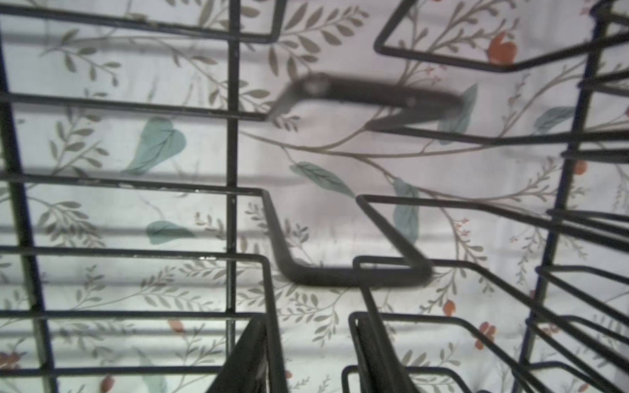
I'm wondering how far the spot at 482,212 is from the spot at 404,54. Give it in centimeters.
The spot at 482,212 lies at a distance from the spot at 404,54 of about 9 cm.
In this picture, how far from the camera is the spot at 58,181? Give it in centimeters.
In camera coordinates, the spot at 58,181 has a depth of 11 cm.
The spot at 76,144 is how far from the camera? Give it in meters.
The distance between the lens and the spot at 76,144 is 0.11 m.
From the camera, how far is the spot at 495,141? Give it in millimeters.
The distance from the camera to the spot at 495,141 is 126 mm.
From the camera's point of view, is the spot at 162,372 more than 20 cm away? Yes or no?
No.
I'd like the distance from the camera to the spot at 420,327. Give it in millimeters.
Measured from the camera, the spot at 420,327 is 141 mm away.
